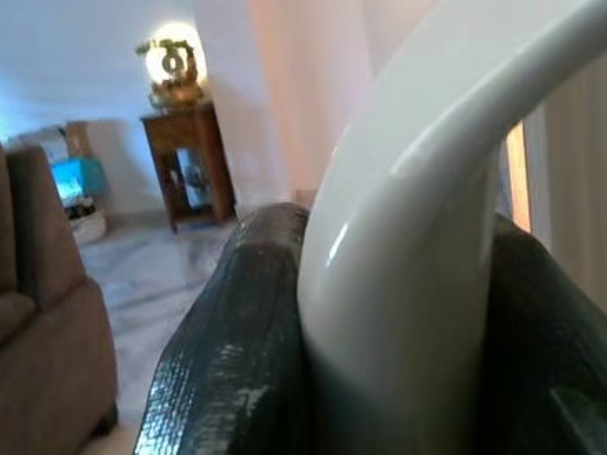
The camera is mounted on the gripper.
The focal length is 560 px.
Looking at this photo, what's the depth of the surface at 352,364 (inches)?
2.4in.

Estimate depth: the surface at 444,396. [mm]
64mm.

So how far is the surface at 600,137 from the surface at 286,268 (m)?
0.992m.

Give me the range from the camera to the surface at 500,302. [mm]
65mm.

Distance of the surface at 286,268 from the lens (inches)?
2.7in.

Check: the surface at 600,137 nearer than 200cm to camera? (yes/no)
Yes.

